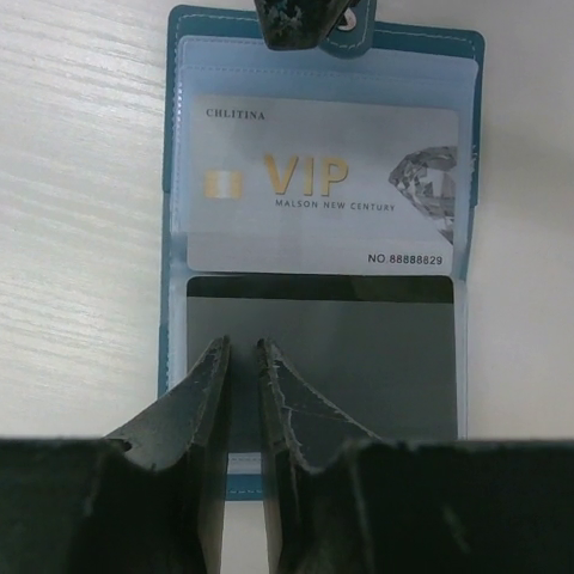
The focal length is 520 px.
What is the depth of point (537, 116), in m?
0.178
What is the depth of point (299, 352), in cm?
16.1
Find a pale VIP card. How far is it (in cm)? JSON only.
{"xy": [319, 179], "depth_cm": 16.2}
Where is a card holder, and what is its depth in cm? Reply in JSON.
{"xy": [323, 144], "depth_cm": 16.2}
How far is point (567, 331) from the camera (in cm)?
18.5
